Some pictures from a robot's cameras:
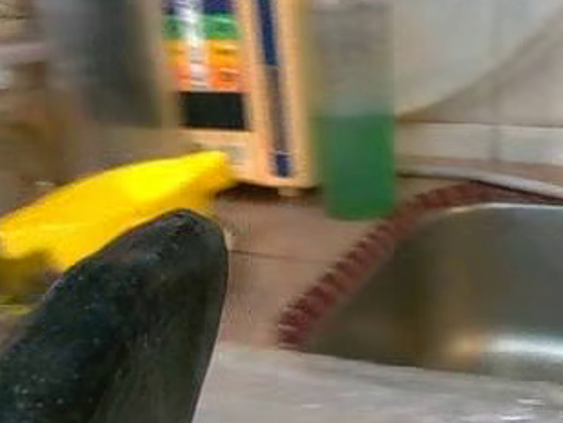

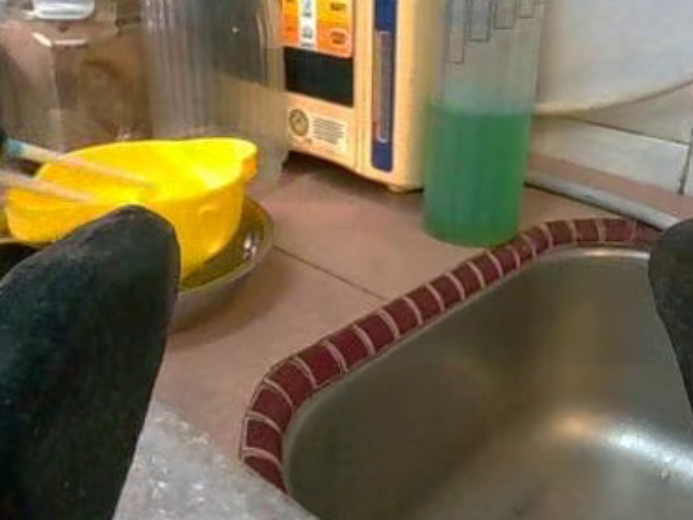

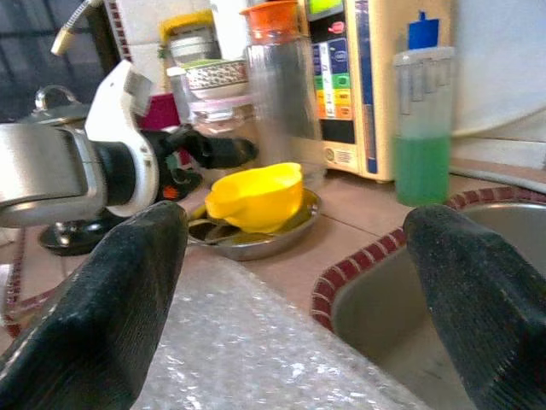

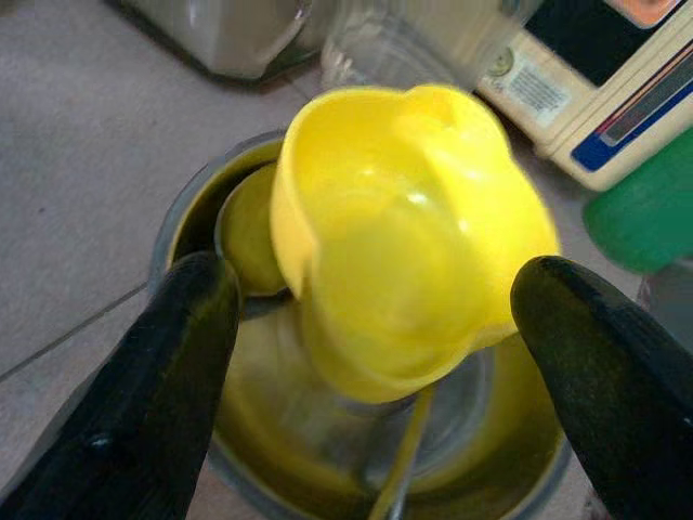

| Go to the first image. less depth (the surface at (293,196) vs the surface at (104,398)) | surface at (104,398) |
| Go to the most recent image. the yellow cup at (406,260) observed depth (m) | 0.18 |
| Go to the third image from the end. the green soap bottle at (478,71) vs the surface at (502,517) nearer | green soap bottle at (478,71) |
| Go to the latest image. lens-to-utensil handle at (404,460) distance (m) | 0.14 |
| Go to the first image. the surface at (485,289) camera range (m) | 0.60 |
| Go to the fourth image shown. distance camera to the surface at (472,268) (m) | 0.18 |
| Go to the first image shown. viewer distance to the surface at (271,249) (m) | 0.51 |
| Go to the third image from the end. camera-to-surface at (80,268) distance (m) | 0.08 |
